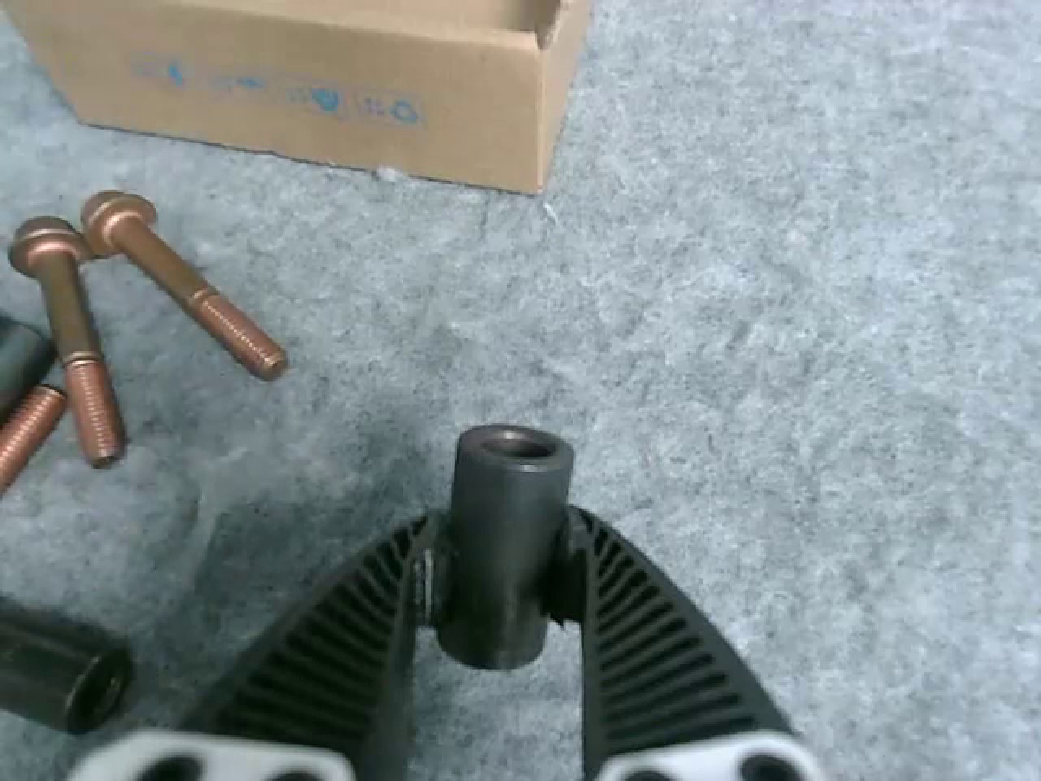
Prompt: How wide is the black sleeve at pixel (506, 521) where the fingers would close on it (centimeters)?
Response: Roughly 1.9 centimeters.

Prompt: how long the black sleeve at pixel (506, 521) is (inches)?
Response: Best guess, 1.6 inches.

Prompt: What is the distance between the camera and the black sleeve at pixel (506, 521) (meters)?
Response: Somewhere near 0.114 meters.

